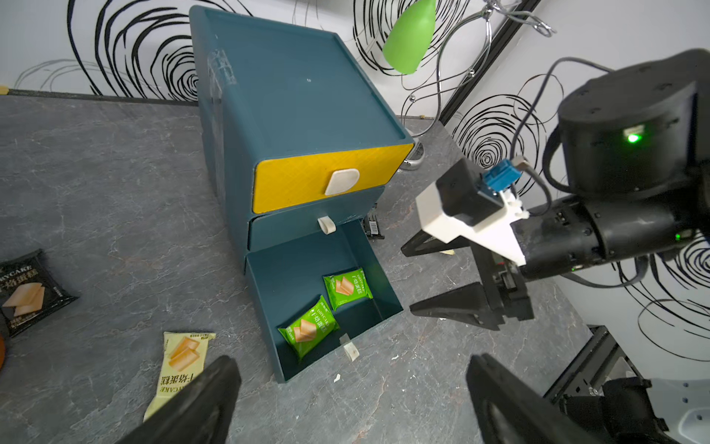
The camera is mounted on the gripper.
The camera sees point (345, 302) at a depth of 39 cm.
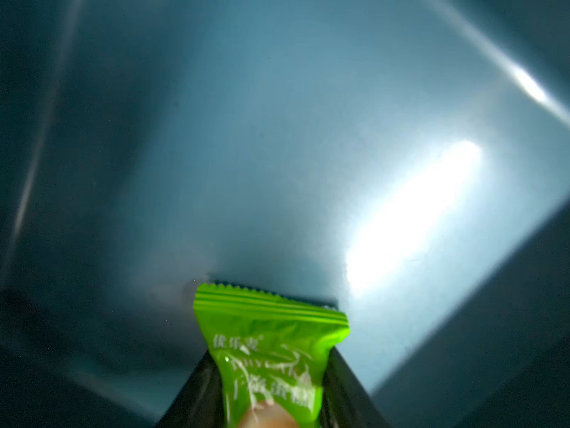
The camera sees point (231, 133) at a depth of 7 cm.
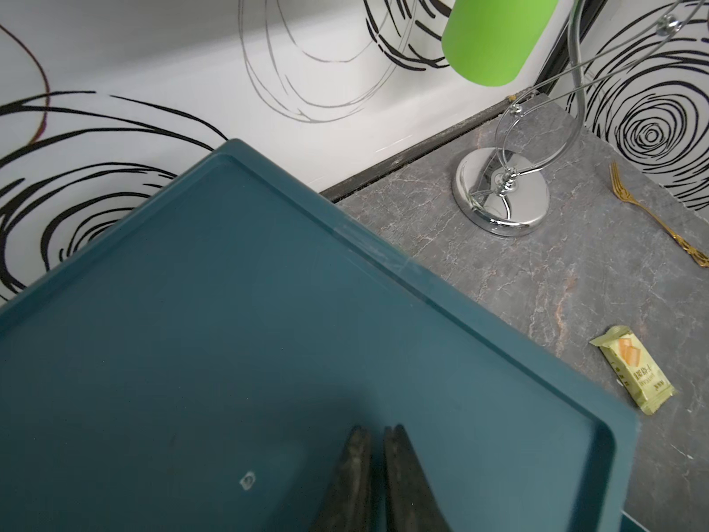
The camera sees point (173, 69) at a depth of 25 cm.
